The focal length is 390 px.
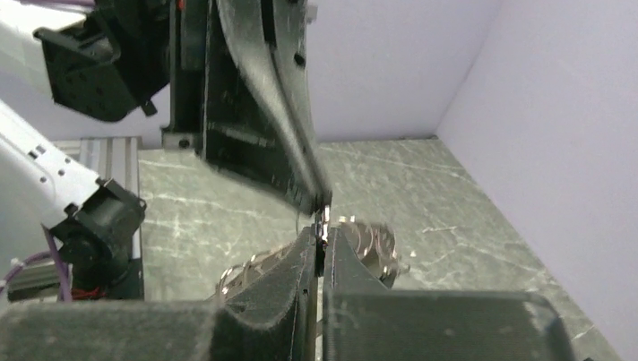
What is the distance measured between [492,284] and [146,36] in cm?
64.9

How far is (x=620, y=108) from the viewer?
0.605m

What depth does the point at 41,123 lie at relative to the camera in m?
0.682

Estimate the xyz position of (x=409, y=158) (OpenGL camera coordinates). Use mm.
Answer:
(212, 52, -903)

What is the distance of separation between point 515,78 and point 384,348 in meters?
0.888

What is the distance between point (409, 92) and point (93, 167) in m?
0.657

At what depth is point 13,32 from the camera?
293mm

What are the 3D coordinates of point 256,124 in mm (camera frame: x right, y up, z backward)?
(-31, 28, -199)

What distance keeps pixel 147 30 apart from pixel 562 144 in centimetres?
71.8

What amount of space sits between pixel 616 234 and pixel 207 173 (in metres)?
0.720

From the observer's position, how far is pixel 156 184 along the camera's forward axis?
685 millimetres

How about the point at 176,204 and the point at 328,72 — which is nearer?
the point at 176,204

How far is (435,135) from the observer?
1.022 meters

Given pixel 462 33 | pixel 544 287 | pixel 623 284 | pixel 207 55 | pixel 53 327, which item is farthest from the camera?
pixel 462 33

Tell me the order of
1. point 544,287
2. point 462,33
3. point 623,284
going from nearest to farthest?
point 623,284, point 544,287, point 462,33

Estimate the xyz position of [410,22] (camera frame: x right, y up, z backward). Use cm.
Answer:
(18.4, 31.4, -76.9)

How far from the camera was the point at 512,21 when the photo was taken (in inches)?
31.15

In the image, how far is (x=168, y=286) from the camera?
552mm

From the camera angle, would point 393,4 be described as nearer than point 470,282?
No

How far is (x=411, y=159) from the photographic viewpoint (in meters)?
0.901

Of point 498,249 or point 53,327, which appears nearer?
point 53,327

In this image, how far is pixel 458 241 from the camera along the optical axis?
73.2cm

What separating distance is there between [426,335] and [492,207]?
0.887 m
